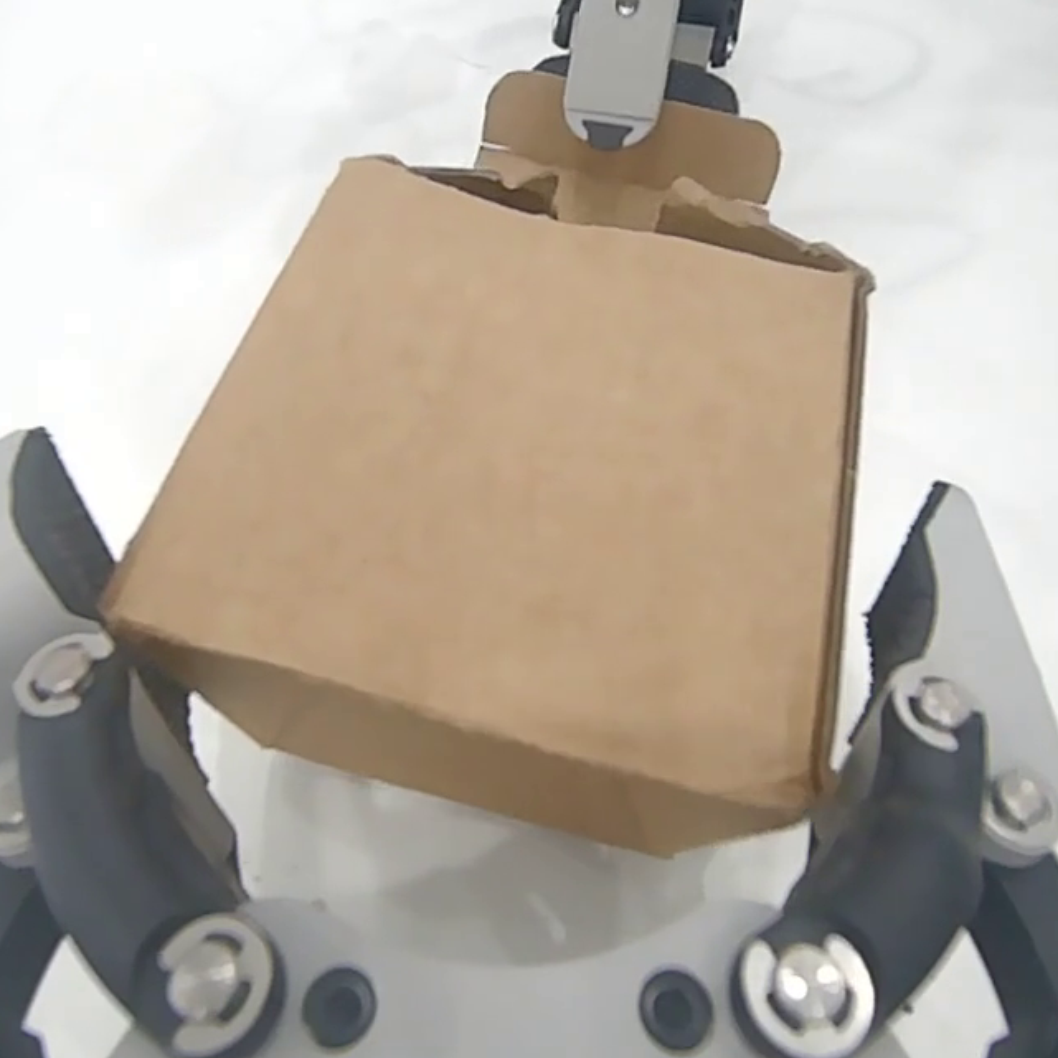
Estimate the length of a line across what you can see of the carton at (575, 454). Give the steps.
Real size ≈ 8.4 cm
Edge pixels: (231, 360), (847, 529)
Apparent size = √((847 - 231)² + (529 - 360)²) = 639 px
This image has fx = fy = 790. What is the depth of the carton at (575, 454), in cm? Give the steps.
Depth = focal length × real size / apparent size = 790 × 8.4 / 639 = 10.4 cm
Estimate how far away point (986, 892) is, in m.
0.078
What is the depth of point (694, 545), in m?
0.094
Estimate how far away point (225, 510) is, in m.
0.096
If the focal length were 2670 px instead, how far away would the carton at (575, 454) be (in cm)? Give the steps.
Depth = focal length × real size / apparent size = 2670 × 8.4 / 639 = 35.1 cm
